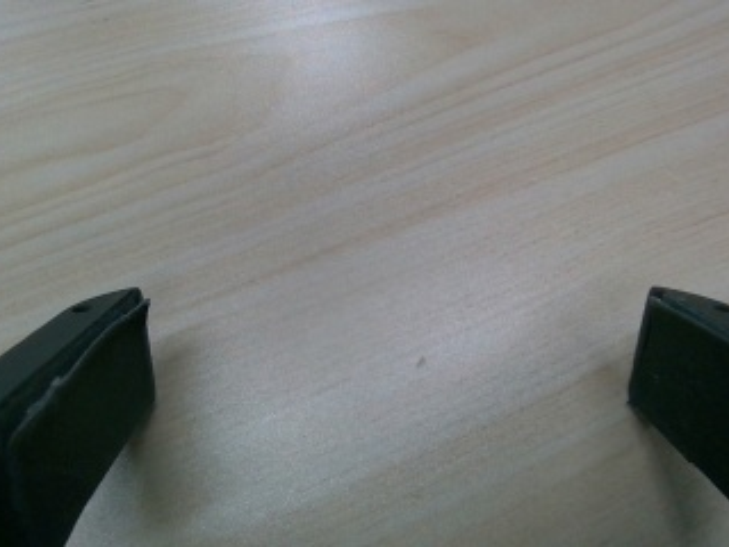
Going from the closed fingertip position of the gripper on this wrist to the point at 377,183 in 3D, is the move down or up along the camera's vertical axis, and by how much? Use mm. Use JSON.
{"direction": "up", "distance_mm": 31}

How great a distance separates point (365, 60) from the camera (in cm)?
14.5

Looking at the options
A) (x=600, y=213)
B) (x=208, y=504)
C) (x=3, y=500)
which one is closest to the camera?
(x=3, y=500)

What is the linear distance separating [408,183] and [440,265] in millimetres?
24

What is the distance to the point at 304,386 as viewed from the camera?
10.8 cm

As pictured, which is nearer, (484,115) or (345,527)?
(345,527)

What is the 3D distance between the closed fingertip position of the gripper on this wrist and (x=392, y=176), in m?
0.04

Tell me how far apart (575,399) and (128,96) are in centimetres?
14.0

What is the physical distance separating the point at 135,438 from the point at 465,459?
0.229 feet

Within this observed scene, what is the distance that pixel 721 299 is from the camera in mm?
122

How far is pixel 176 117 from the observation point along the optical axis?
134 millimetres

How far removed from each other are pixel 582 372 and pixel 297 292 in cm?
6.7

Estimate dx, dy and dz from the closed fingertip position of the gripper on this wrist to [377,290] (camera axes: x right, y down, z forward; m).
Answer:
(-0.001, -0.004, 0.003)

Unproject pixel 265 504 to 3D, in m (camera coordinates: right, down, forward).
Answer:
(-0.020, 0.047, 0.099)

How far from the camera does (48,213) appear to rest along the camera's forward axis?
120mm

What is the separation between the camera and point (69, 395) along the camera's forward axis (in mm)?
64

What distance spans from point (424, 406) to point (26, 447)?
7.5 centimetres

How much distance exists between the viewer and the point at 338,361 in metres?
0.11

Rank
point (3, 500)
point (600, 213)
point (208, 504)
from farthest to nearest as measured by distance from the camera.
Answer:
point (600, 213), point (208, 504), point (3, 500)

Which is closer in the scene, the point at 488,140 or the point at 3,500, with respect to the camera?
the point at 3,500

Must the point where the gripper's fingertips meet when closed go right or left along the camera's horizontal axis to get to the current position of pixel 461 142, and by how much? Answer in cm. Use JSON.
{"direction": "right", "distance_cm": 2.2}

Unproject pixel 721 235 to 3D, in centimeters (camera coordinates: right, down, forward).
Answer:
(9.0, -0.9, 12.8)

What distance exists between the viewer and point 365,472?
4.03 inches

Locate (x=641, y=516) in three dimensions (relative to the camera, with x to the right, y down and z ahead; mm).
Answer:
(56, 49, 102)

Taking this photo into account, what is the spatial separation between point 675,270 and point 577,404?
0.04 metres

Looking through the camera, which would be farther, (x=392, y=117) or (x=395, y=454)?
(x=392, y=117)

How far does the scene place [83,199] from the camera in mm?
122
